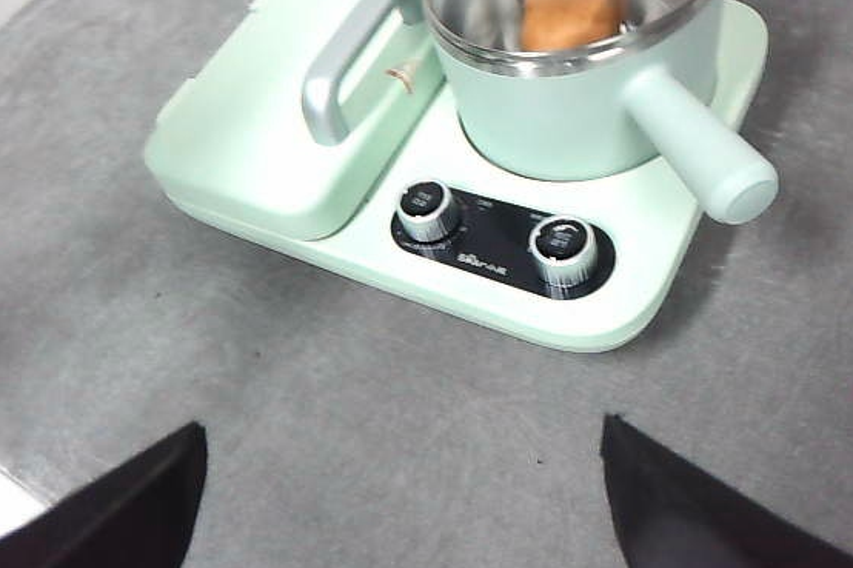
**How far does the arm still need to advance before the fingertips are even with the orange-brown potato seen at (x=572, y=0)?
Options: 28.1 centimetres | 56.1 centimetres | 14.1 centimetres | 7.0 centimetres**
28.1 centimetres

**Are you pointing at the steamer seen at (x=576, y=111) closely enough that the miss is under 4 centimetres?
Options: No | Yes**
No

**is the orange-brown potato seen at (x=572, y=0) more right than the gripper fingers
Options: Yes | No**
Yes

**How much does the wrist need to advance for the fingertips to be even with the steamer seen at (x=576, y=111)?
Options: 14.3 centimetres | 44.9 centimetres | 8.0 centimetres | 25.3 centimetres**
25.3 centimetres

